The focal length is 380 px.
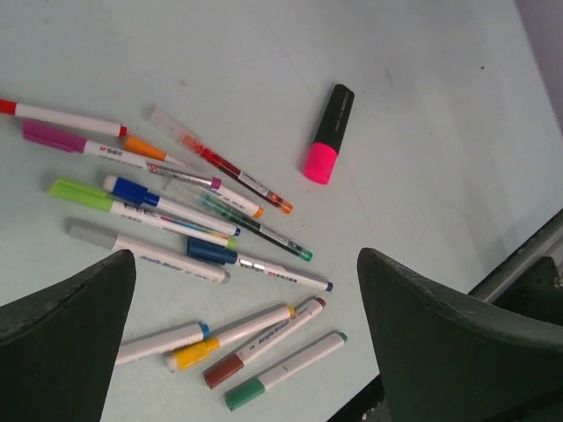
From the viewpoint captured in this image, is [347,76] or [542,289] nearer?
[347,76]

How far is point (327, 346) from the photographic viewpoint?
13.46 inches

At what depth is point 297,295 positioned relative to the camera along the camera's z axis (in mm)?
340

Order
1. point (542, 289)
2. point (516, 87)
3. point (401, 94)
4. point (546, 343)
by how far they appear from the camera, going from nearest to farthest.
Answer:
1. point (546, 343)
2. point (401, 94)
3. point (542, 289)
4. point (516, 87)

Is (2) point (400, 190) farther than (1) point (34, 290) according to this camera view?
Yes

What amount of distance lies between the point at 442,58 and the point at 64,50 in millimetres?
427

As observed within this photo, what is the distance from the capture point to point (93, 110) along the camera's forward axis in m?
0.268

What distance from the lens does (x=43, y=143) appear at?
0.242m

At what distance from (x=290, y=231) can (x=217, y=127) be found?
0.369 feet

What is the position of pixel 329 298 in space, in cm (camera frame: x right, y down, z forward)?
(4.4, 8.2, 35.7)

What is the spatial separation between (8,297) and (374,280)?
0.231 metres

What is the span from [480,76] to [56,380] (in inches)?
22.99

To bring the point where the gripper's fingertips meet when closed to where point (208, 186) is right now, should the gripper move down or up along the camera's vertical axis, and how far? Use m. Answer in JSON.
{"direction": "up", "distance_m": 0.037}

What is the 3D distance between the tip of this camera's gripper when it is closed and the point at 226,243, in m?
0.154

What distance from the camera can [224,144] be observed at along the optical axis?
1.048 feet

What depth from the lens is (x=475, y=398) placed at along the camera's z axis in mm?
75

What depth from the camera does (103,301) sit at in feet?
0.369

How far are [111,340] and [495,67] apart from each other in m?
0.601

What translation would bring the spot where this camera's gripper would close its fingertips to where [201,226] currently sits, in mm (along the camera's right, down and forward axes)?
(-49, -6, 147)

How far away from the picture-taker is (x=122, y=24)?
11.25 inches

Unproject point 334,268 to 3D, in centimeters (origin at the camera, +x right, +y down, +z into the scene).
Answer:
(5.0, 5.5, 36.4)

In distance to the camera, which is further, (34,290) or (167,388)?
(167,388)

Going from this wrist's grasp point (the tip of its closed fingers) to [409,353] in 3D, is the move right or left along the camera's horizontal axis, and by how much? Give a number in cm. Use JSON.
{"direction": "right", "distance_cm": 4.8}

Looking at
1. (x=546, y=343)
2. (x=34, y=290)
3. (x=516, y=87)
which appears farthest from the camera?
(x=516, y=87)

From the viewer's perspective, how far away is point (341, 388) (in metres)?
0.354

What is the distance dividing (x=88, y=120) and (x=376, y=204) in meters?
0.282

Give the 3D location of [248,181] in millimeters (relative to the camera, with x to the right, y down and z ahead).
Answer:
(-28, -25, 318)
